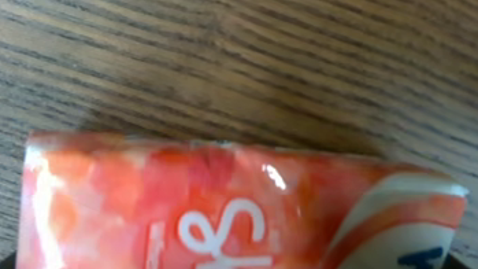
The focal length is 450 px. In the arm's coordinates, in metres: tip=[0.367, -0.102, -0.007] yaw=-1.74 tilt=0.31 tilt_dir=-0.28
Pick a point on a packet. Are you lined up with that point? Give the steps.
Packet: pixel (193, 239)
Going straight down, the gripper lands at: (227, 249)
Error right in the picture ≈ -0.007 m
Error up in the picture ≈ 0.015 m
Picture right, in the arm's axes = (cos(yaw), sin(yaw)) = (cos(-1.74), sin(-1.74)) = (-0.168, -0.986)
Picture up, in the arm's axes = (-sin(yaw), cos(yaw)) = (0.986, -0.168)
Move = error right × picture right + error up × picture up = -0.007 × (-0.168, -0.986) + 0.015 × (0.986, -0.168) = (0.016, 0.004) m
New position = tip + move = (0.367, -0.102) + (0.016, 0.004) = (0.383, -0.098) m
Distance to move = √(0.016² + 0.004²) = 0.016 m
Lined up (within 0.02 m)? 0.016 < 0.02, so yes
